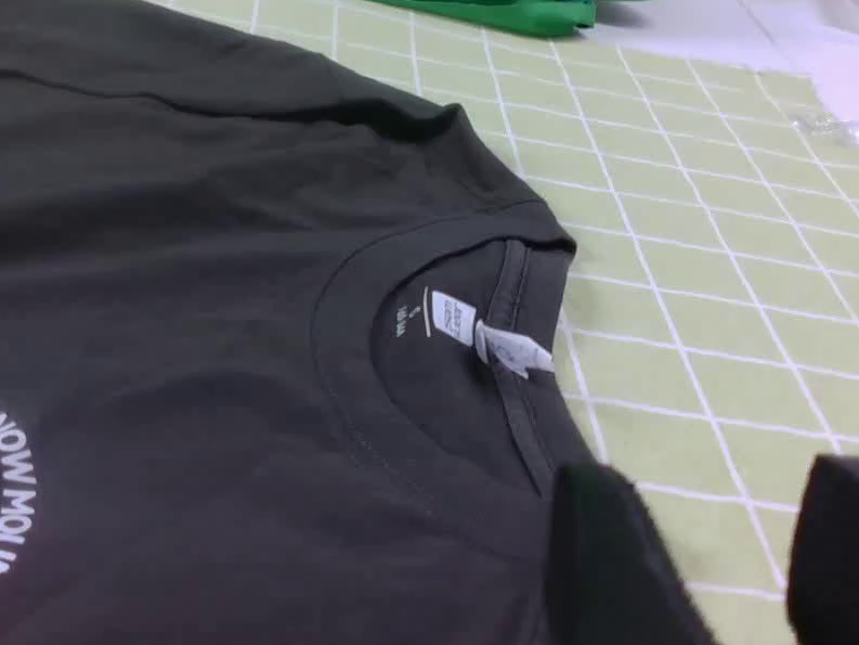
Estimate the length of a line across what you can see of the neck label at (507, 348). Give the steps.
Actual size ≈ 2.9 cm
Opposite edges: (476, 333), (554, 371)
Apparent size = sqrt((554 - 476)^2 + (371 - 333)^2) = 87 px
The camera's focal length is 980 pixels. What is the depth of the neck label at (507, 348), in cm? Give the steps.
Distance = focal length * actual size / apparent size = 980 * 2.9 / 87 = 32.7 cm
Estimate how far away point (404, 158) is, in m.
0.447
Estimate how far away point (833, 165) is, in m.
0.524
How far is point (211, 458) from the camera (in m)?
0.296
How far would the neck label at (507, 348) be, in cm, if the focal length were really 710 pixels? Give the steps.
Distance = focal length * actual size / apparent size = 710 * 2.9 / 87 = 23.7 cm
